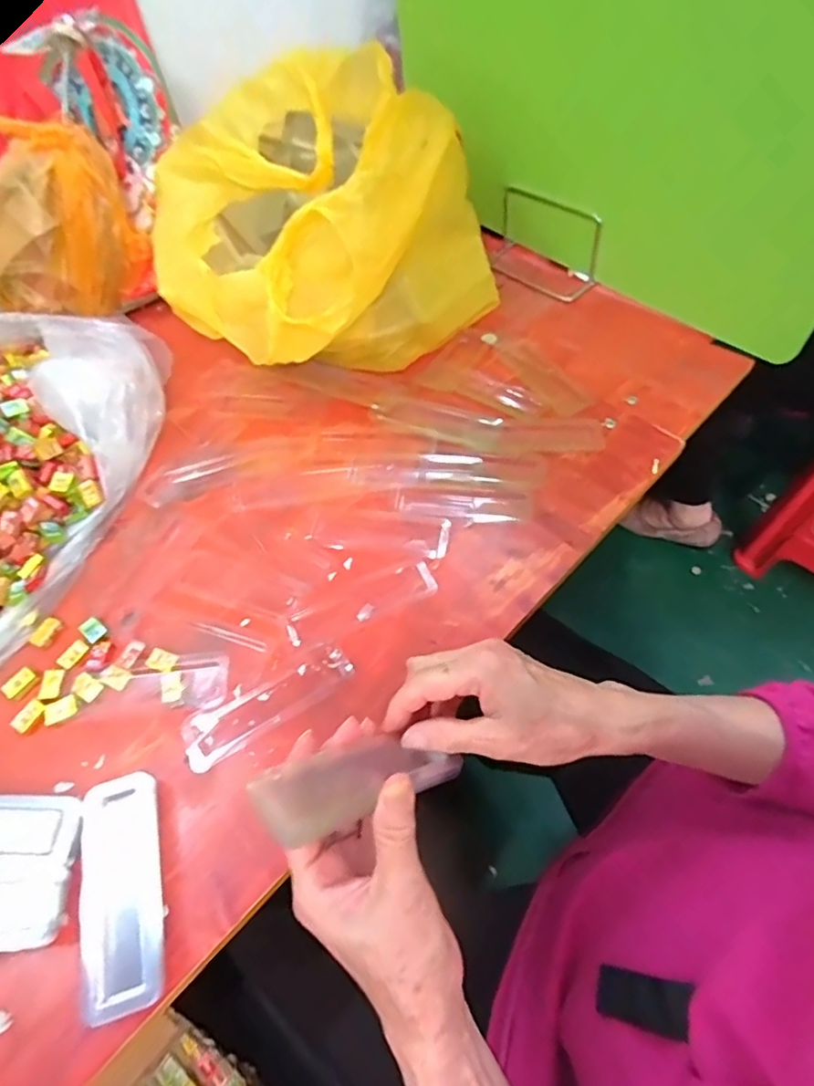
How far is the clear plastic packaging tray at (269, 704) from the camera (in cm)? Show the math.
Opposite edges: (185, 754), (344, 655)
True size ≈ 15.1 cm
Size in the image = sqrt((344 - 185)^2 + (754 - 655)^2) = 187 px
Focal length ≈ 560 px
Distance from the camera = focal length * true size / size in the image = 560 * 15.1 / 187 = 45.2 cm
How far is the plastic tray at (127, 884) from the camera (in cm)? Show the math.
Opposite edges: (116, 778), (126, 1017)
True size ≈ 16.2 cm
Size in the image = sqrt((126 - 116)^2 + (1017 - 778)^2) = 239 px
Distance from the camera = focal length * true size / size in the image = 560 * 16.2 / 239 = 38.0 cm
